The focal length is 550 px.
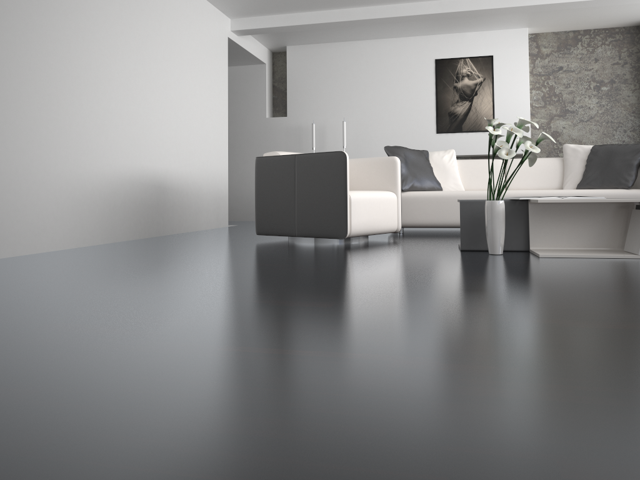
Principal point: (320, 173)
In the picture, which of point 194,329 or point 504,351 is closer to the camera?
point 504,351

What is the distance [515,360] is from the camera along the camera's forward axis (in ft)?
3.74

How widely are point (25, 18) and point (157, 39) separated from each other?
162 cm

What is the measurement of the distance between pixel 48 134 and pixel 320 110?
4.53 meters

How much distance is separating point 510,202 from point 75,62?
3088 millimetres

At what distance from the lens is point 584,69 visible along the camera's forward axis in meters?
7.20

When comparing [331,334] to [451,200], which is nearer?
[331,334]

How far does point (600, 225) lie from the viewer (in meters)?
3.21

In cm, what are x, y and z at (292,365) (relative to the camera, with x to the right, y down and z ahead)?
(-6, 39, 112)

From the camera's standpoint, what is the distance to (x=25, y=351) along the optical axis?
1244mm

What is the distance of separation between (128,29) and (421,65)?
4136 mm

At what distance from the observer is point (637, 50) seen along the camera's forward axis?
707cm

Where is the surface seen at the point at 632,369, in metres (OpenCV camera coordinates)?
(0.61, 0.38, 1.07)

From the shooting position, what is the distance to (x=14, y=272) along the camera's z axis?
2.58 metres

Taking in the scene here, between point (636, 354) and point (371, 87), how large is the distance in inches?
259

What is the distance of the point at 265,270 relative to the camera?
2585mm

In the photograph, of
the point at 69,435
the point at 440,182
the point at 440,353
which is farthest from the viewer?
the point at 440,182

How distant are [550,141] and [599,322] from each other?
20.6ft

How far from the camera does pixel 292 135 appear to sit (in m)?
7.80

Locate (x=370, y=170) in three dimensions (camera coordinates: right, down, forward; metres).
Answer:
(0.42, -0.03, 4.49)

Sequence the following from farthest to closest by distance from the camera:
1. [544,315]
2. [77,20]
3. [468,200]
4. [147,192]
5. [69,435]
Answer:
[147,192] > [77,20] > [468,200] > [544,315] > [69,435]

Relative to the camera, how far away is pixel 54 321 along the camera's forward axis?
1.55 meters

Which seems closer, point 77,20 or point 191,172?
point 77,20
